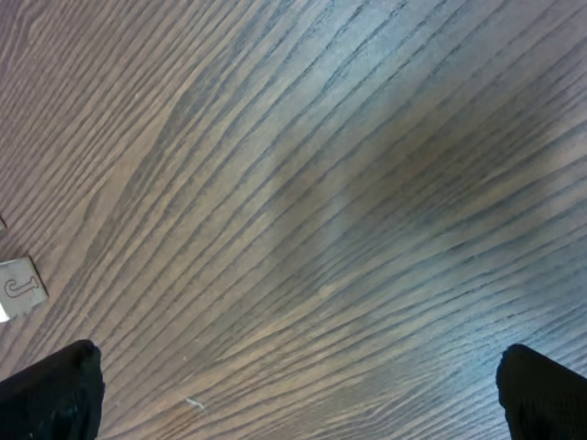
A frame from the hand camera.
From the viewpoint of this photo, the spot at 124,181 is 22cm away.
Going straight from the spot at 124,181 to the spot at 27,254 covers 10cm.
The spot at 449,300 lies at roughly 19cm from the camera.
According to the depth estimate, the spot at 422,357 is 20cm from the camera.
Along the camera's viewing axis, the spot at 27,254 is 26cm out.
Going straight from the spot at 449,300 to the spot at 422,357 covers 4cm.
